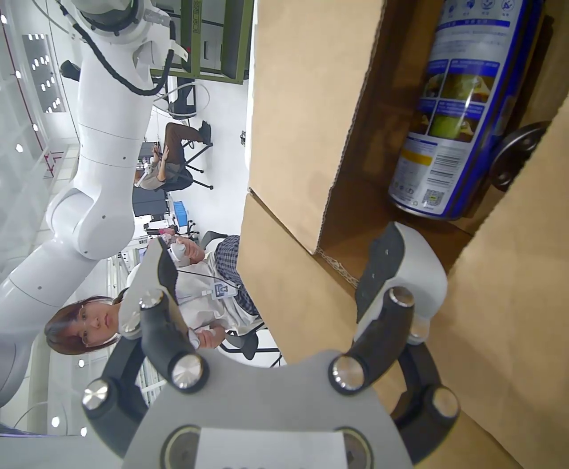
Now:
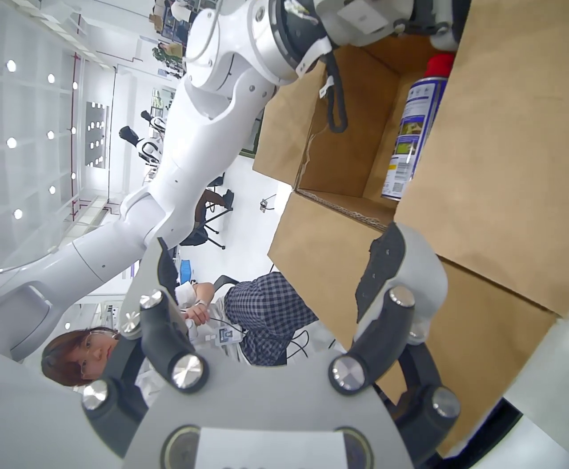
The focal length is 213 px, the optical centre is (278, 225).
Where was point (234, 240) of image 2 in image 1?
[220, 179]
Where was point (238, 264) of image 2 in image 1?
[229, 204]
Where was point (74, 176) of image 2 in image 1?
[35, 127]
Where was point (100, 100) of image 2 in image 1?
[36, 29]
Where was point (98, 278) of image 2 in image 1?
[47, 301]
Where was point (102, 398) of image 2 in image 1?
on the gripper
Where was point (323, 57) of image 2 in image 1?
out of view
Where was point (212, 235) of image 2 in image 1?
[197, 175]
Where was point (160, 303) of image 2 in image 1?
on the gripper
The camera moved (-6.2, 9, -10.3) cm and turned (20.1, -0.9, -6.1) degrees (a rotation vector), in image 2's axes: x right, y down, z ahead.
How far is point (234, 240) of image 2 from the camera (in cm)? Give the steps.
Same point in image 1: (220, 179)
Lens distortion: small
Corrected for the turn = (220, 179) rotated by (-20.1, 0.9, 6.1) degrees = (226, 249)
Shift in y = 249 − 240 = 9 px, too small to triangulate
Estimated depth ≈ 269.4 cm
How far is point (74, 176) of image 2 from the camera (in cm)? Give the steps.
Same point in image 1: (35, 127)
Lens distortion: too large to triangulate
Estimated depth ≈ 496.3 cm
